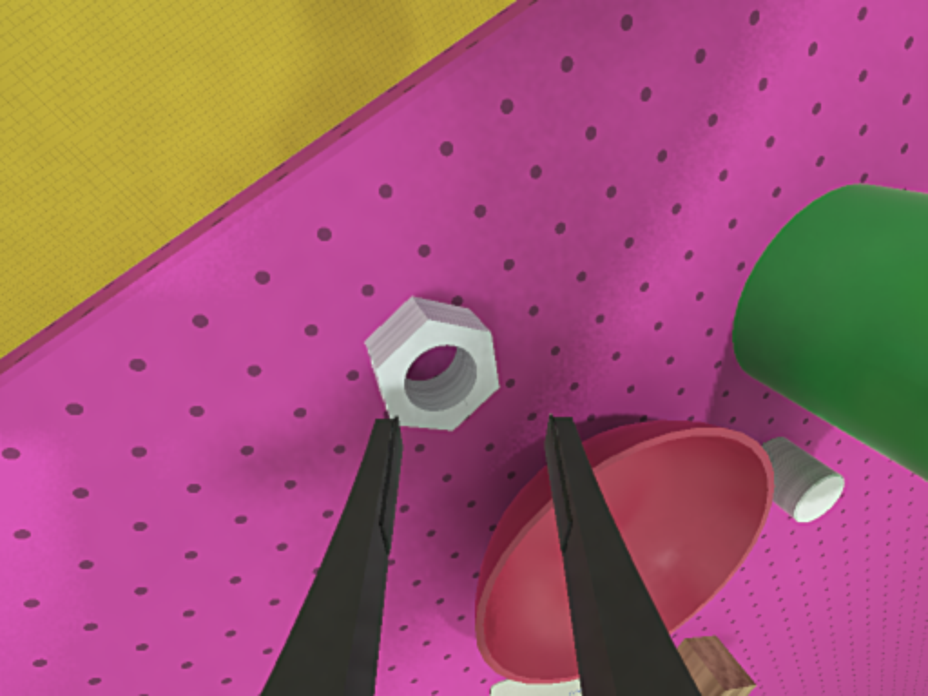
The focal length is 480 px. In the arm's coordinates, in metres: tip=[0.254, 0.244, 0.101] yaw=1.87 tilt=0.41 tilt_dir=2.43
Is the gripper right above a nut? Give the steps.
Nut: pixel (444, 388)
Spot straight below the gripper: (433, 365)
Offset right in the picture ≈ 0.001 m
Offset up in the picture ≈ -0.004 m
Picture right, in the arm's axes = (cos(yaw), sin(yaw)) = (cos(1.87), sin(1.87)) = (-0.295, 0.956)
Picture up, in the arm's axes = (-sin(yaw), cos(yaw)) = (-0.956, -0.295)
Move = offset right · picture right + offset up · picture up = 0.001 · (-0.295, 0.956) + (-0.004) · (-0.956, -0.295) = (0.004, 0.002) m
Goal = tip + move = (0.254, 0.244) + (0.004, 0.002) = (0.258, 0.246) m
Length of the move = √(0.004² + 0.002²) = 0.004 m
Lined up (within 0.02 m)? 0.004 < 0.02, so yes
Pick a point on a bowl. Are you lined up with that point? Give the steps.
Bowl: pixel (662, 521)
Spot straight below the gripper: (433, 365)
Offset right in the picture ≈ 0.101 m
Offset up in the picture ≈ -0.098 m
Picture right, in the arm's axes = (cos(yaw), sin(yaw)) = (cos(1.87), sin(1.87)) = (-0.295, 0.956)
Picture up, in the arm's axes = (-sin(yaw), cos(yaw)) = (-0.956, -0.295)
Move = offset right · picture right + offset up · picture up = 0.101 · (-0.295, 0.956) + (-0.098) · (-0.956, -0.295) = (0.064, 0.125) m
Goal = tip + move = (0.254, 0.244) + (0.064, 0.125) = (0.318, 0.369) m
Length of the move = √(0.064² + 0.125²) = 0.140 m
Lined up (within 0.02 m)? 0.140 ≥ 0.02, so no
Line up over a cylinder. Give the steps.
Cylinder: pixel (802, 481)
Spot straight below the gripper: (433, 365)
Offset right in the picture ≈ 0.159 m
Offset up in the picture ≈ -0.081 m
Picture right, in the arm's axes = (cos(yaw), sin(yaw)) = (cos(1.87), sin(1.87)) = (-0.295, 0.956)
Picture up, in the arm's axes = (-sin(yaw), cos(yaw)) = (-0.956, -0.295)
Move = offset right · picture right + offset up · picture up = 0.159 · (-0.295, 0.956) + (-0.081) · (-0.956, -0.295) = (0.031, 0.176) m
Goal = tip + move = (0.254, 0.244) + (0.031, 0.176) = (0.285, 0.420) m
Length of the move = √(0.031² + 0.176²) = 0.179 m
Lined up before moving (within 0.02 m)? 0.179 ≥ 0.02, so no
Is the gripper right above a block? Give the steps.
Block: pixel (715, 667)
Spot straight below the gripper: (433, 365)
Offset right in the picture ≈ 0.160 m
Offset up in the picture ≈ -0.237 m
Picture right, in the arm's axes = (cos(yaw), sin(yaw)) = (cos(1.87), sin(1.87)) = (-0.295, 0.956)
Picture up, in the arm's axes = (-sin(yaw), cos(yaw)) = (-0.956, -0.295)
Move = offset right · picture right + offset up · picture up = 0.160 · (-0.295, 0.956) + (-0.237) · (-0.956, -0.295) = (0.179, 0.223) m
Goal = tip + move = (0.254, 0.244) + (0.179, 0.223) = (0.433, 0.467) m
Length of the move = √(0.179² + 0.223²) = 0.286 m
Lined up (within 0.02 m)? 0.286 ≥ 0.02, so no
